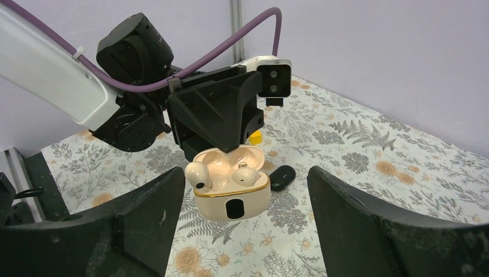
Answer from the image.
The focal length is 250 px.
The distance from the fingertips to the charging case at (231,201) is 3.2 cm.
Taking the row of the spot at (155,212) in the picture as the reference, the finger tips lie above it.
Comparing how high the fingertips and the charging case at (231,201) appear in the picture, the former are higher.
